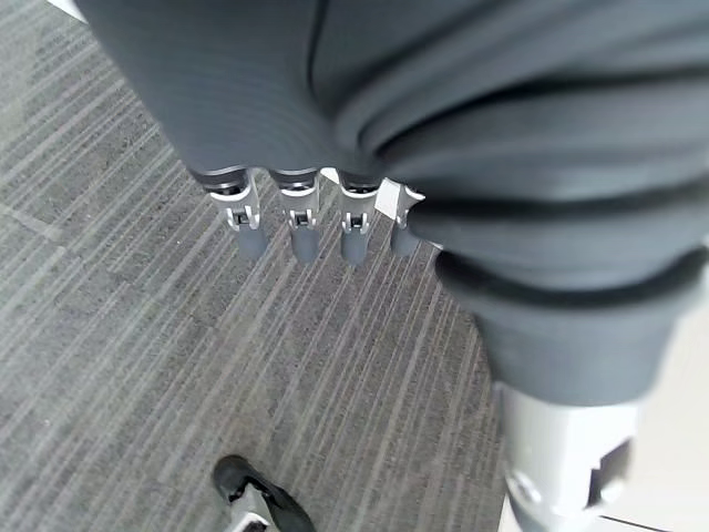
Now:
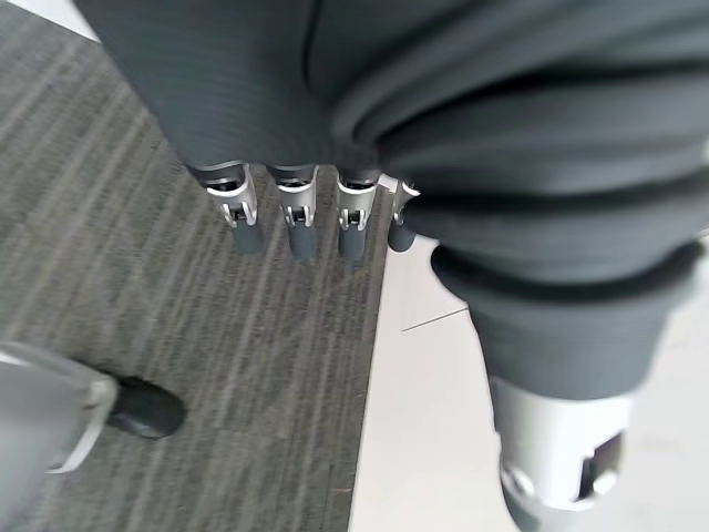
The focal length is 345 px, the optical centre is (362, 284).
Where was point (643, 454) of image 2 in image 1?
out of view
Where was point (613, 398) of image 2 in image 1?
on the gripper
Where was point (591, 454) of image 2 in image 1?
on the gripper
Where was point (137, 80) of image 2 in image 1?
on the gripper
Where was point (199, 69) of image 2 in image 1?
on the gripper
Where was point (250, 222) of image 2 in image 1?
on the gripper
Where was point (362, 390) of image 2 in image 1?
out of view
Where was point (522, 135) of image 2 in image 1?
on the gripper
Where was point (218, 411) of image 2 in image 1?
out of view
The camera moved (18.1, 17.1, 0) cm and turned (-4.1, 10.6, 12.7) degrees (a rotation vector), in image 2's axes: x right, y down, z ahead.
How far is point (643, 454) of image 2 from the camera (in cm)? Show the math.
Same point in image 1: out of view, so can't triangulate
Estimated depth ≈ 29.7 cm
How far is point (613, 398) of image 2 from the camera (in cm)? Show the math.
Same point in image 1: it moves with the camera, so can't triangulate
Estimated depth ≈ 6.0 cm
